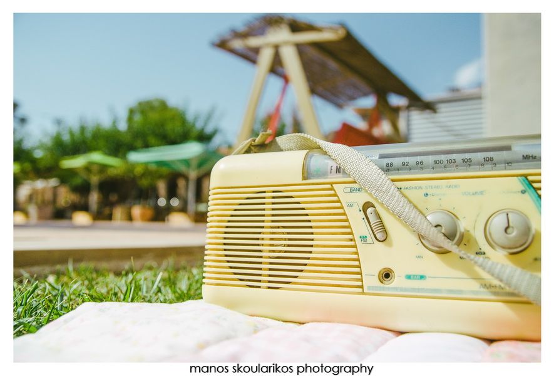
### Based on this photo, what's the distance between the quilted blanket near column 243, row 338 and the vintage radio near column 373, row 251?
0.105 m

